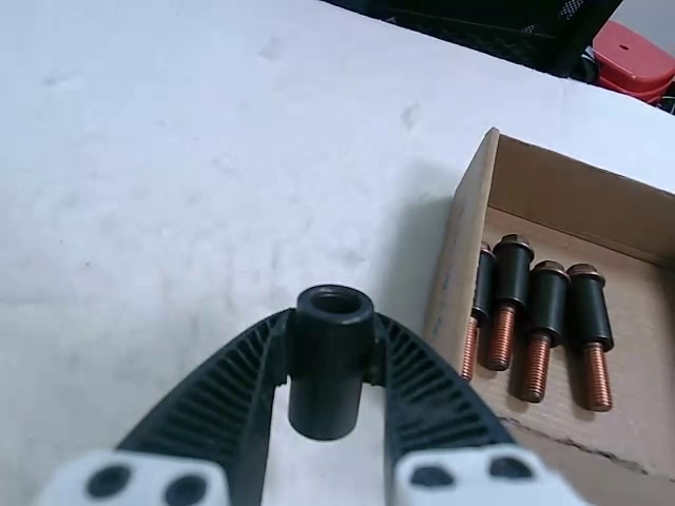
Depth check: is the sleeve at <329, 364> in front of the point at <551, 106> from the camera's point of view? Yes
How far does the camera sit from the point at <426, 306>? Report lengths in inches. Approx. 9.2 inches
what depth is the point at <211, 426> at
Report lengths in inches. Approx. 3.5 inches
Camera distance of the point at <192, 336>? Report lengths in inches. Approx. 7.9 inches
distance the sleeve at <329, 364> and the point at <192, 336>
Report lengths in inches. Approx. 3.9 inches
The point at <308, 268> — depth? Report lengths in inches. Approx. 9.2 inches
